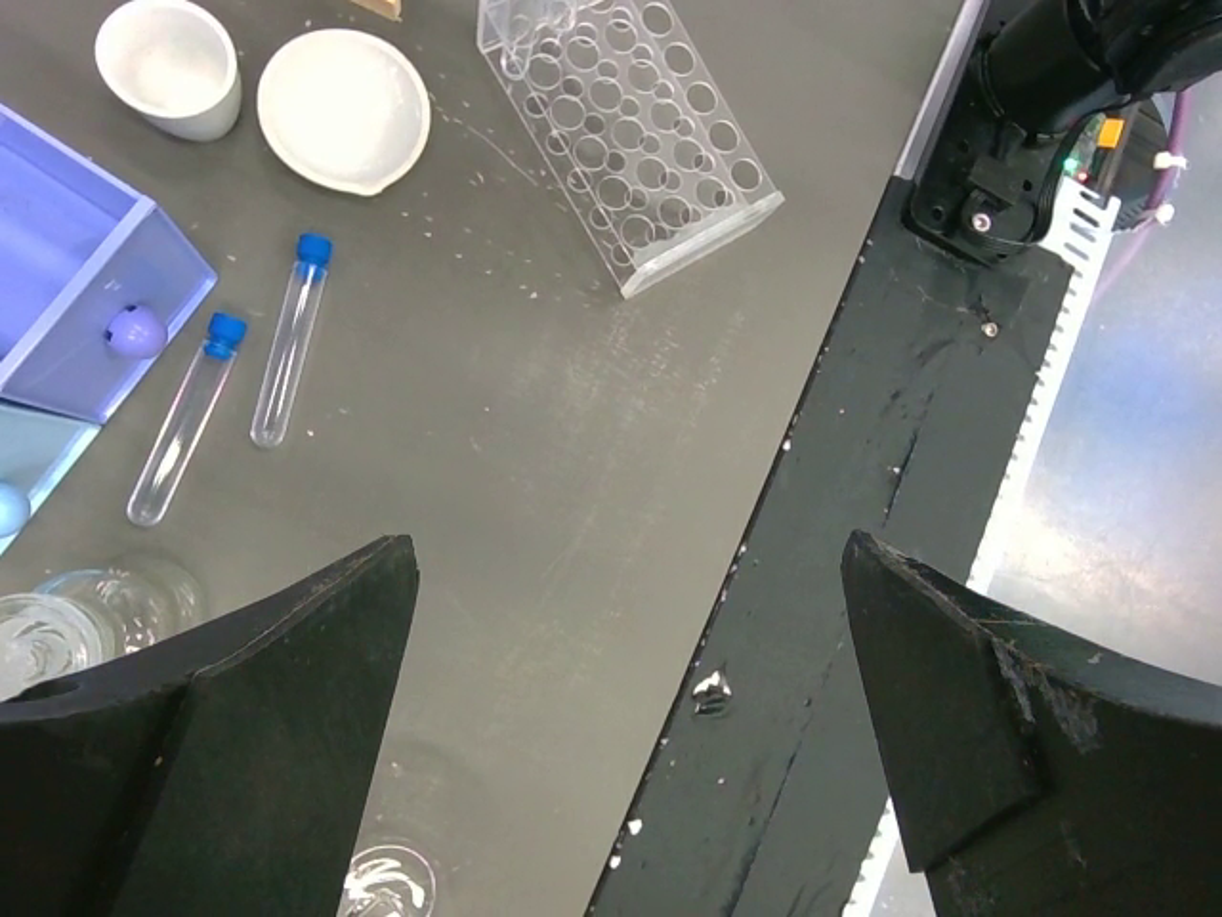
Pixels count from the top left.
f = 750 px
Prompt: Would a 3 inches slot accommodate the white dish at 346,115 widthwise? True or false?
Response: True

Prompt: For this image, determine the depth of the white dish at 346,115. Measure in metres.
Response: 0.304 metres

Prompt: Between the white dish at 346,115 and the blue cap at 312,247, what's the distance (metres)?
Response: 0.057 metres

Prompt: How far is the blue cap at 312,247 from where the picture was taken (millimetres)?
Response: 301 millimetres

